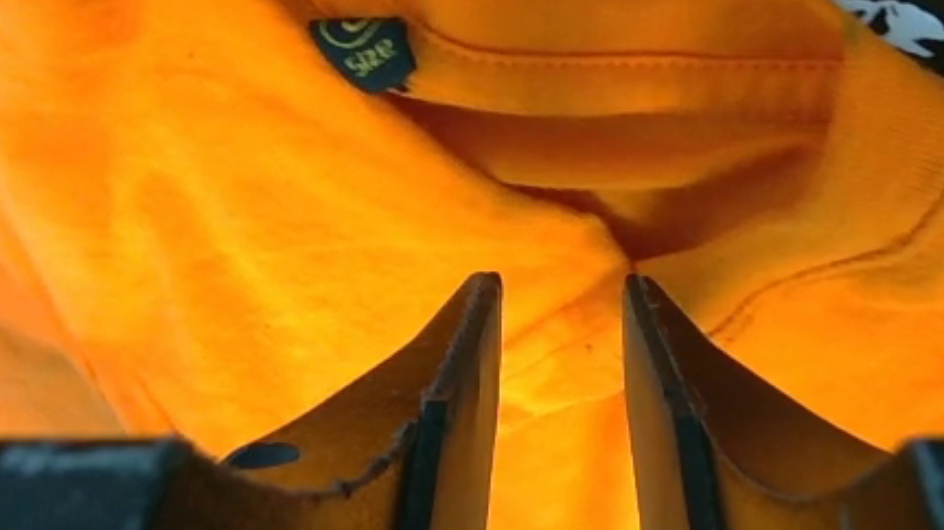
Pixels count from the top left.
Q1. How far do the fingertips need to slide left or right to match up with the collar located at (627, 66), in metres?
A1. 0.011 m right

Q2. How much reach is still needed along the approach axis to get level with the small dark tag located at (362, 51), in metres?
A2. about 0.021 m

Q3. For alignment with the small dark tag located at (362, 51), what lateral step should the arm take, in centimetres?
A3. 3.0 cm left

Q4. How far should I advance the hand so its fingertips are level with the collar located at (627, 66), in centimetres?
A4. about 1.5 cm

